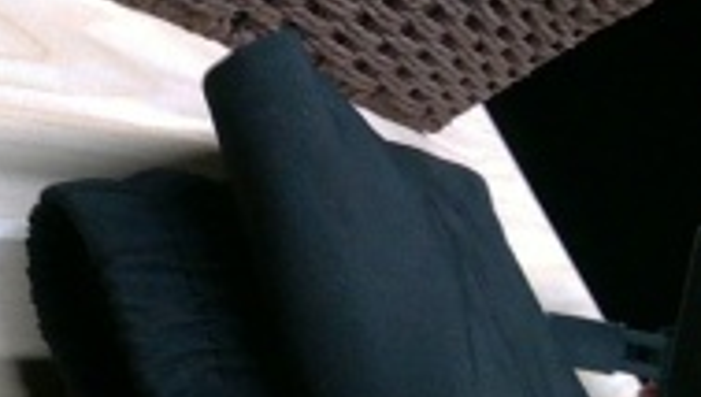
Question: So how far away from us is the black cloth at [343, 372] in this picture in cm? Digits only.
Answer: 10.5

Question: Am I right that the point at [283, 131] is closer to the camera than the point at [446, 146], or not? Yes or no?
Answer: Yes

Question: For the point at [584, 243] and the point at [194, 272], how much farther from the camera is the first in cm? Digits only.
Answer: 126.2

Question: The point at [20, 328] — depth in cm? Digits only.
Answer: 14.1

Question: Distance, the point at [491, 72] to the black cloth at [343, 372] in cm? Digits only.
Answer: 30.9

Question: How far do you reckon the point at [283, 131] is from the point at [194, 272] in cm? Digits only.
Answer: 2.3

Question: In terms of distance from the camera, does the point at [491, 72] exceed the point at [105, 268]? Yes or no?
Answer: Yes

